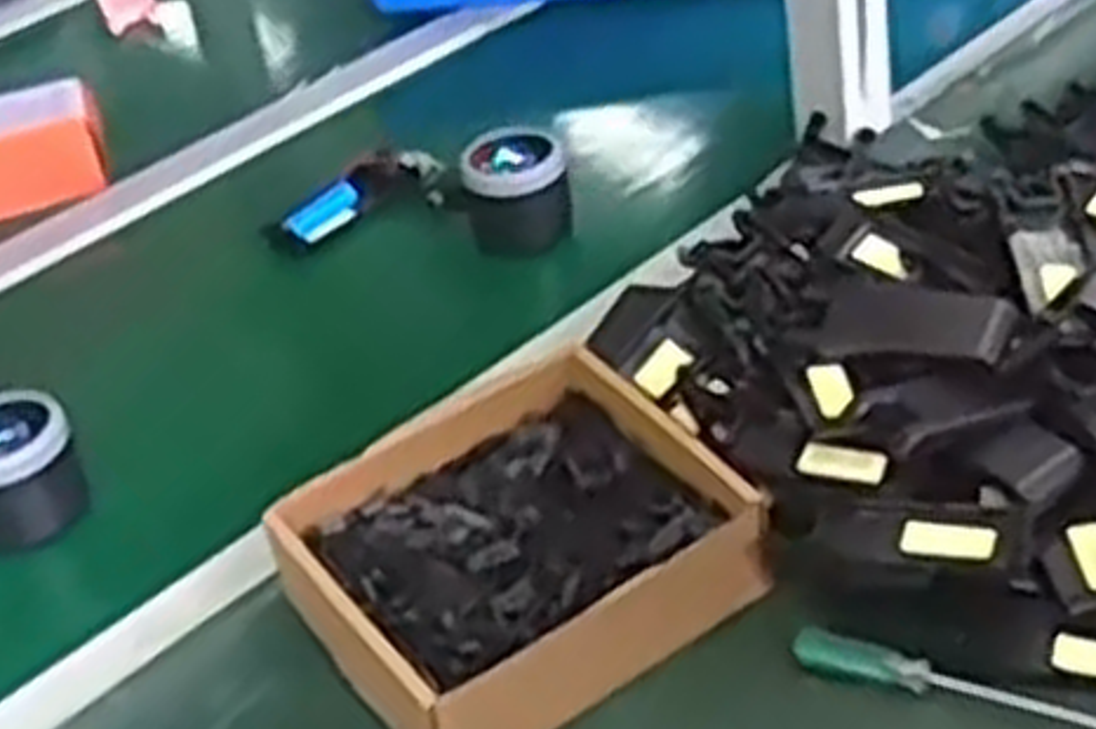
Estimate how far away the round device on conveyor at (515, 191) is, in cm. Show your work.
Edges: (516, 125), (515, 257)
Real size: about 7.4 cm
Apparent size = sqrt((516 - 515)^2 + (257 - 125)^2) = 132 px
Focal length: about 1730 px
Depth = focal length * real size / apparent size = 1730 * 7.4 / 132 = 97.0 cm
